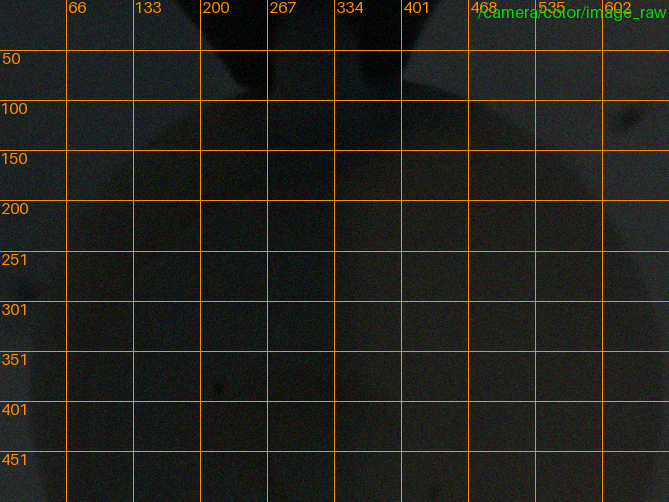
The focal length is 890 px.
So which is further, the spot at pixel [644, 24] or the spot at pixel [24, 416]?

the spot at pixel [24, 416]

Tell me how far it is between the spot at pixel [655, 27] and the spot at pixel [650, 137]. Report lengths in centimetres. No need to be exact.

3cm

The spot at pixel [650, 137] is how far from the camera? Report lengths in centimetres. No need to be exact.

22cm

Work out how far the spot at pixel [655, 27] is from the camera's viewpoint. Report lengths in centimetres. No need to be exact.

22cm

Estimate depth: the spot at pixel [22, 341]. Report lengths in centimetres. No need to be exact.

26cm

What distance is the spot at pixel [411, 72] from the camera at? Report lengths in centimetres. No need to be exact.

23cm

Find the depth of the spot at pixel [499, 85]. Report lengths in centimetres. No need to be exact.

23cm

